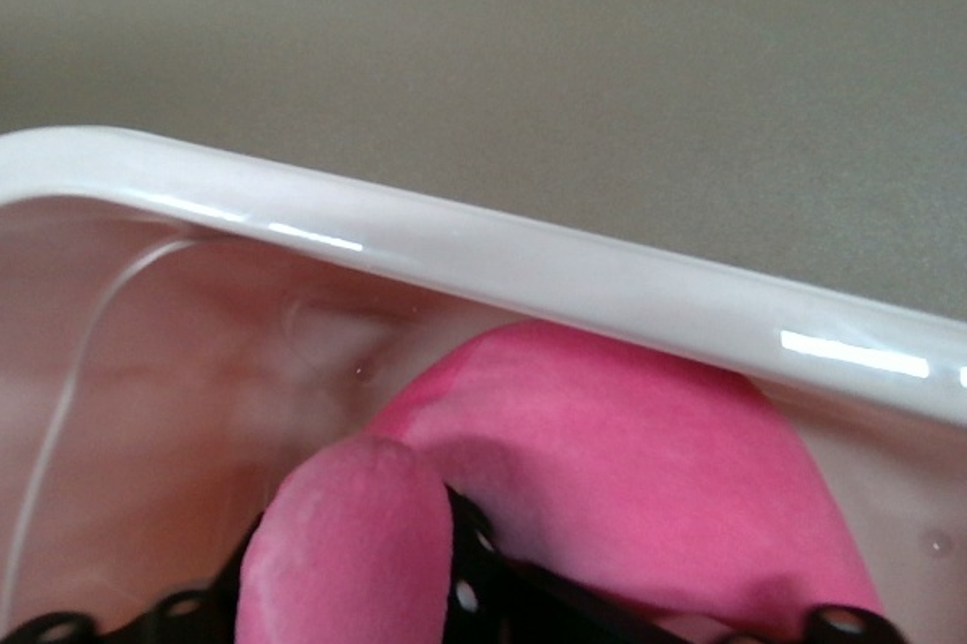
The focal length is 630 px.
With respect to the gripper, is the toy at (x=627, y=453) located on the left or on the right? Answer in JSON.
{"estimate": "right"}

